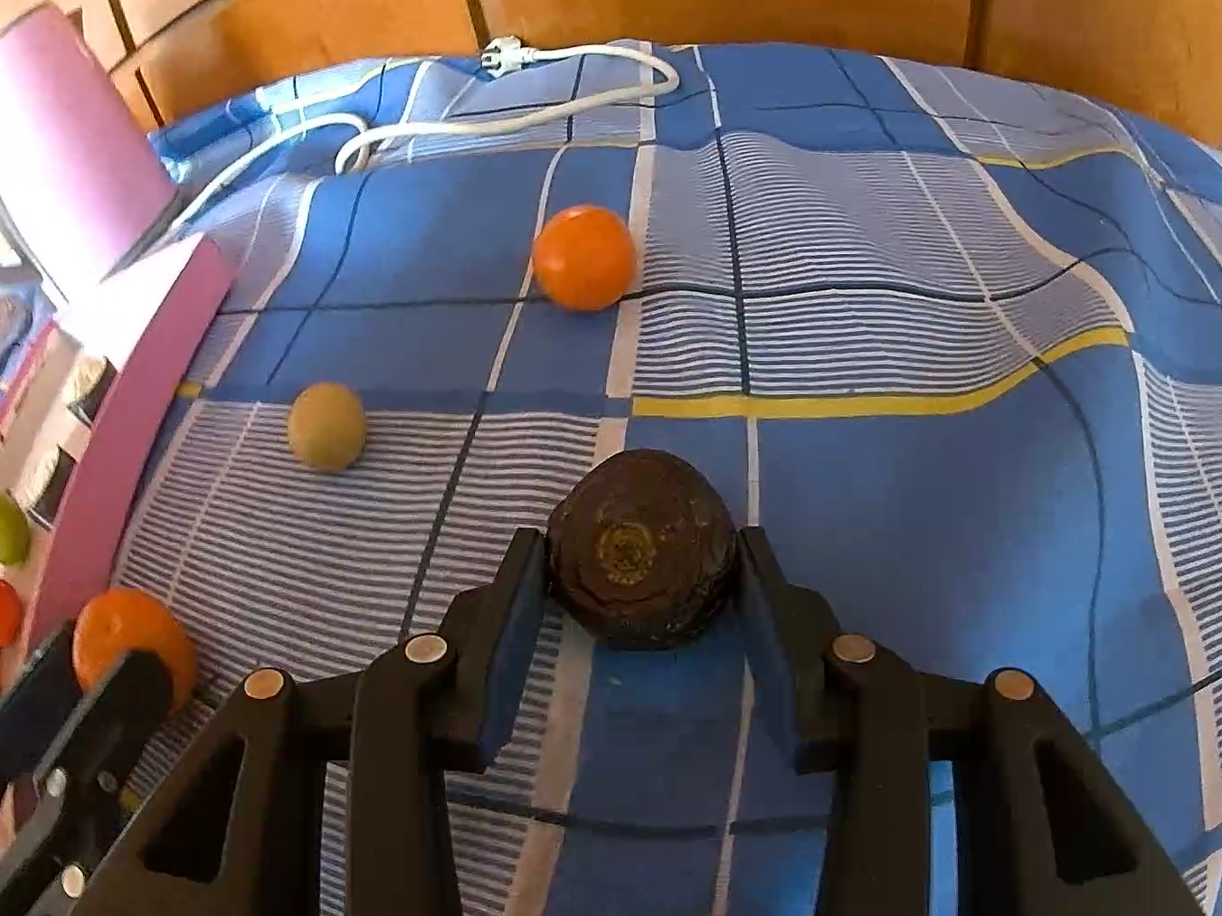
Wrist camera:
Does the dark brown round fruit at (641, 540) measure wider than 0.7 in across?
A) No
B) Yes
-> B
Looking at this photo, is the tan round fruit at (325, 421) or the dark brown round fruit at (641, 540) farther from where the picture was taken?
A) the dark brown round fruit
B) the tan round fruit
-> B
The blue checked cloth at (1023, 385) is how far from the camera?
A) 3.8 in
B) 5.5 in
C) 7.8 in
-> B
